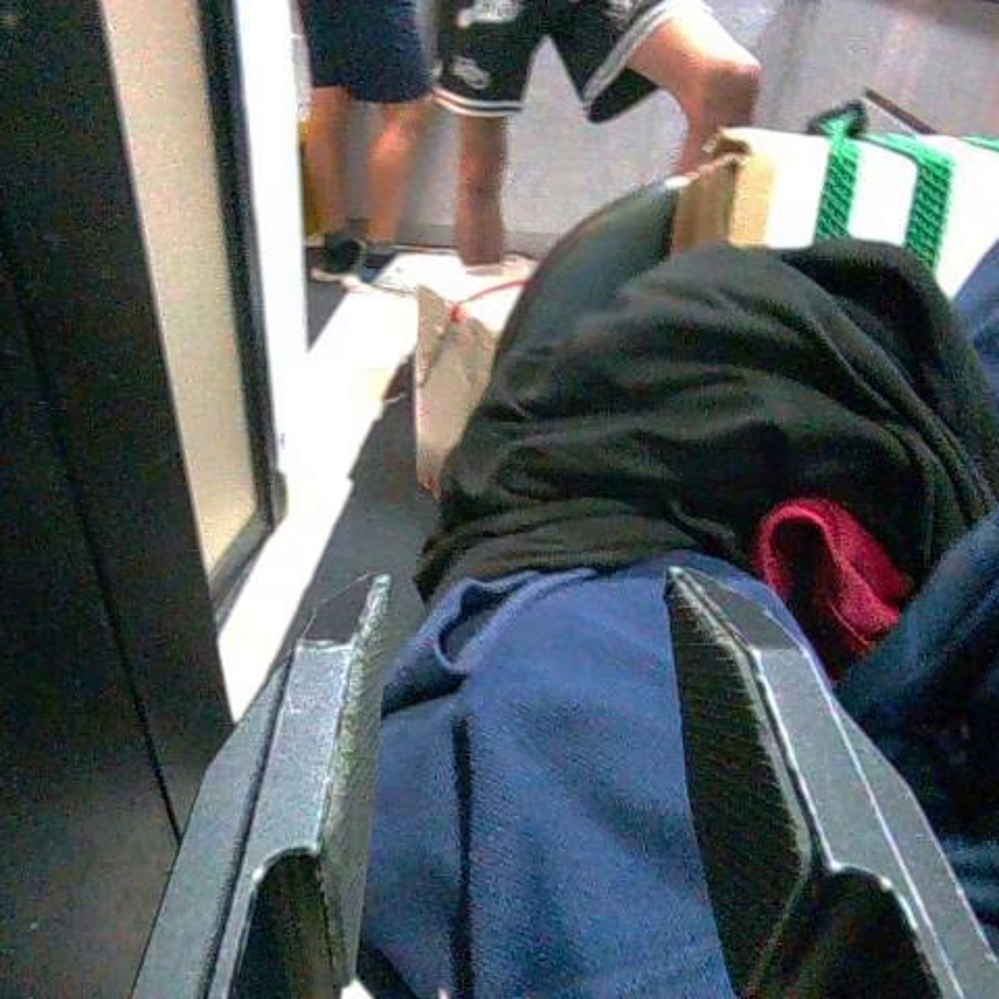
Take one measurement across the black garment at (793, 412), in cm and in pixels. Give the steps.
Real span ≈ 15.9 cm
Edge pixels: (468, 423), (988, 407)
Span in pixels = √((988 - 468)² + (423 - 407)²) = 520 px
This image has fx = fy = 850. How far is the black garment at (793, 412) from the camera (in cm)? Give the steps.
Depth = focal length · real span / span in pixels = 850 · 15.9 / 520 = 26.0 cm
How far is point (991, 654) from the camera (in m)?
0.225
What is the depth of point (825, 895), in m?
0.066
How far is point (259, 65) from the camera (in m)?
1.004
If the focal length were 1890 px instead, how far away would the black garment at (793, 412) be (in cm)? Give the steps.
Depth = focal length · real span / span in pixels = 1890 · 15.9 / 520 = 57.8 cm
